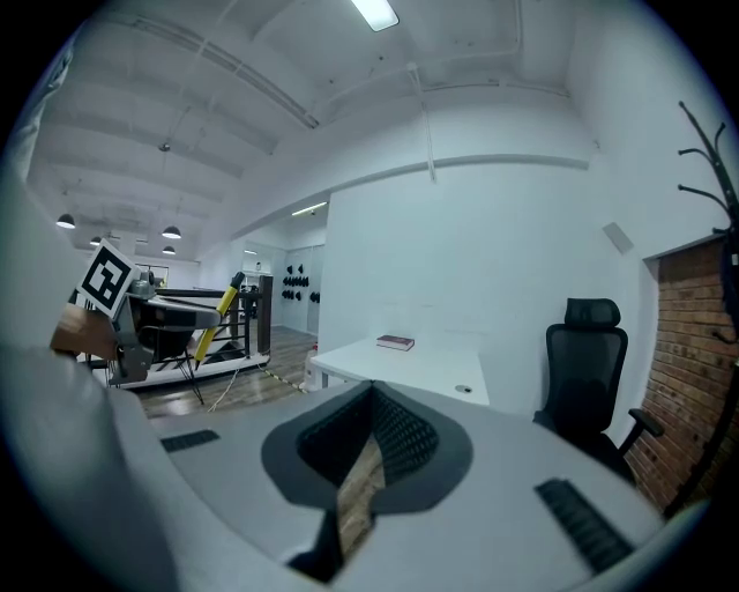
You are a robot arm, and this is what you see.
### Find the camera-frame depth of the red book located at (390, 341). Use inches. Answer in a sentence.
Measured from the camera, the red book located at (390, 341) is 44.6 inches away.

